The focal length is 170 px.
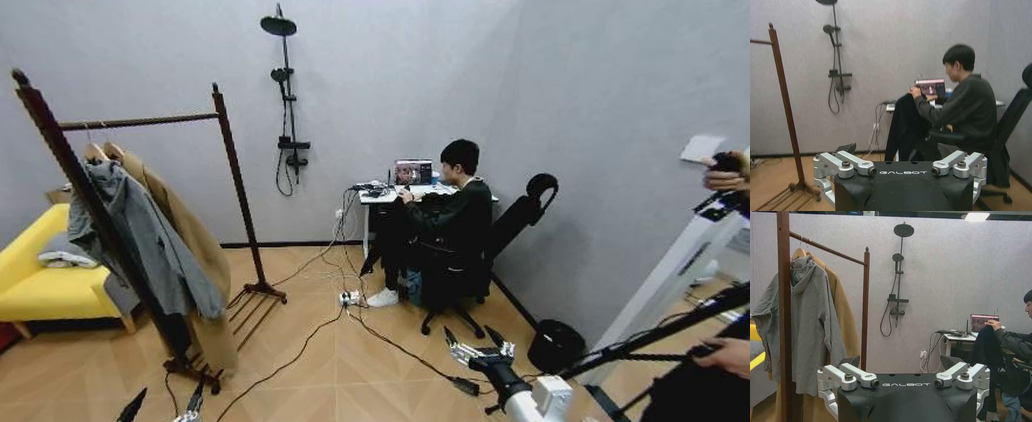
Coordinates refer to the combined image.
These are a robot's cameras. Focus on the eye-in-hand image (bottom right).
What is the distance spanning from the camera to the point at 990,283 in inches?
86.41

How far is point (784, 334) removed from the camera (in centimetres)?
80.0

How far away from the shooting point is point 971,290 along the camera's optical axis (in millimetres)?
2219

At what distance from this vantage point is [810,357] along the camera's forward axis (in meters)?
0.854

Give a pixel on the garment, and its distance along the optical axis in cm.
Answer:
[986,347], 136.4 cm

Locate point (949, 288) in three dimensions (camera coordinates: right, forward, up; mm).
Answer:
(752, 2233, 398)

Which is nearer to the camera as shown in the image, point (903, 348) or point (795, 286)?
point (795, 286)

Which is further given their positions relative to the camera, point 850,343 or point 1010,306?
point 1010,306

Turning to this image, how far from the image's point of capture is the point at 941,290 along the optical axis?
7.353ft

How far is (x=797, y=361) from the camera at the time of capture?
85.2cm

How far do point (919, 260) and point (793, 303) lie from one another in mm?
1738

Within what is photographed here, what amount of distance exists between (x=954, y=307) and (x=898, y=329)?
30.44 inches

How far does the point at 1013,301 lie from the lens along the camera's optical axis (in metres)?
2.201

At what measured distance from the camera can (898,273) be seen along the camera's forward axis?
86.46 inches

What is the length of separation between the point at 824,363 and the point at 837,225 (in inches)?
79.48

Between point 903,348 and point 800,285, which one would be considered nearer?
point 800,285

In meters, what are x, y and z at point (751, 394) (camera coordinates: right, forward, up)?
(-1.100, 1.355, -0.598)

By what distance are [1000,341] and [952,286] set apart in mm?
1103
